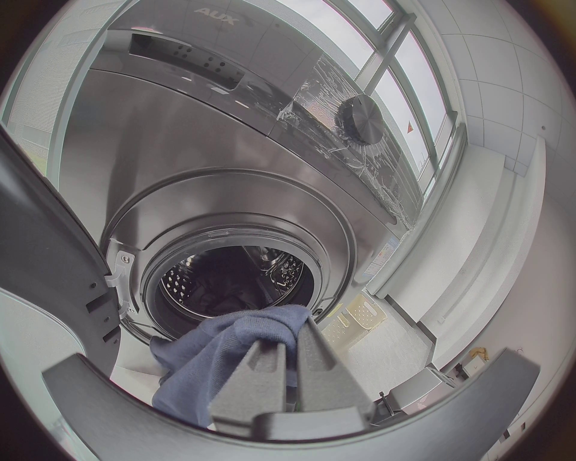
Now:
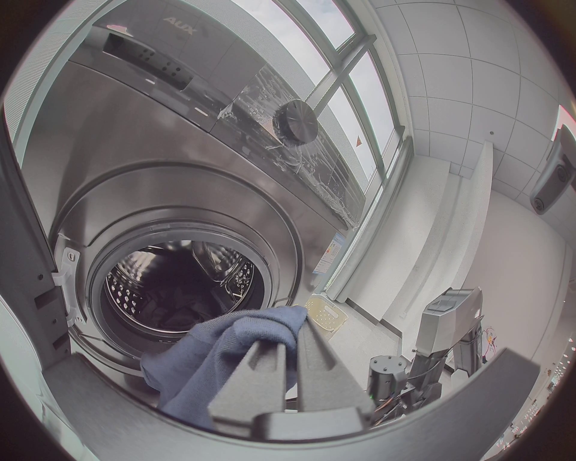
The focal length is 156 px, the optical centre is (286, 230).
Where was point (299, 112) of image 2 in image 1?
[365, 108]
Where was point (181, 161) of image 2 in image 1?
[239, 168]
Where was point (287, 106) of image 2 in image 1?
[351, 103]
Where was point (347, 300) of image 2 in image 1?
[387, 297]
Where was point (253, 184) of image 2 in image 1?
[314, 189]
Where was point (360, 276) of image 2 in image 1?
[403, 273]
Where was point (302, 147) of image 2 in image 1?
[366, 148]
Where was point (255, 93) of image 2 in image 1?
[316, 89]
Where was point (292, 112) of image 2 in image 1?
[358, 110]
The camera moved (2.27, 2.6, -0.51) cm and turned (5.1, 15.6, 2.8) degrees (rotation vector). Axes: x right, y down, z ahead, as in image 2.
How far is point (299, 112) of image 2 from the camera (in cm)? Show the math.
In image 1: (365, 108)
Lens distortion: too large to triangulate
Estimated depth ≈ 17.5 cm
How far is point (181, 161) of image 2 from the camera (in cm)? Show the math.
In image 1: (239, 168)
Lens distortion: too large to triangulate
Estimated depth ≈ 13.6 cm
